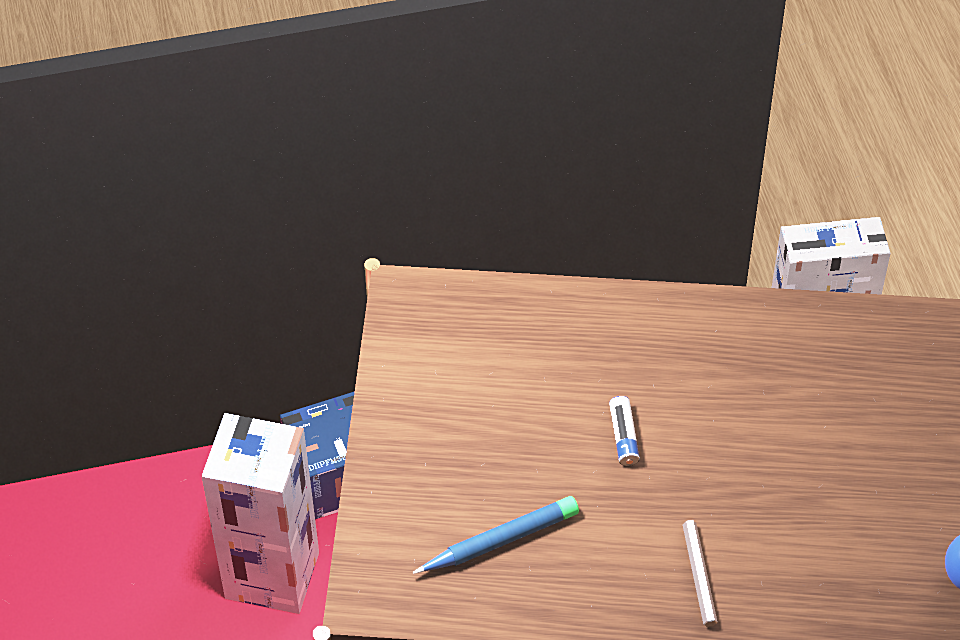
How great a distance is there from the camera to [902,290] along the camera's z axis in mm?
3242

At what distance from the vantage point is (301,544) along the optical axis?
1.934 metres

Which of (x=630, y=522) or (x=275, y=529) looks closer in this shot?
(x=630, y=522)

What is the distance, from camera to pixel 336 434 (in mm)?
2004

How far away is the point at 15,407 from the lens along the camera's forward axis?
2553 millimetres

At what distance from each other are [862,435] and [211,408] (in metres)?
1.164

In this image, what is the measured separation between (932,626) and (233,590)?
0.672m

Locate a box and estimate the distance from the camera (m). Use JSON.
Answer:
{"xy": [261, 512], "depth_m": 1.856}

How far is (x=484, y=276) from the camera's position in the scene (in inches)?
67.31

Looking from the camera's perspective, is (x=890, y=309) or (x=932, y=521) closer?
(x=932, y=521)

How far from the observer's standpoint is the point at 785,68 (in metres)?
3.492

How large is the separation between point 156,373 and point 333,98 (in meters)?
0.453

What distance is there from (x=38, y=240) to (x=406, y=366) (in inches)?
31.17

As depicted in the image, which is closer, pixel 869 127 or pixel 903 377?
pixel 903 377

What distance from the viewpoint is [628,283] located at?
5.593 ft

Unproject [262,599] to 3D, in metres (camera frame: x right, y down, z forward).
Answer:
(-0.185, 0.237, 1.974)

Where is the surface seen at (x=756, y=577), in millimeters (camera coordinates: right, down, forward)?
(185, 172, 1557)

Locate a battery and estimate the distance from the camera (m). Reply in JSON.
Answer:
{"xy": [624, 431], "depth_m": 1.610}

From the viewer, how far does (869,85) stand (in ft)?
11.386
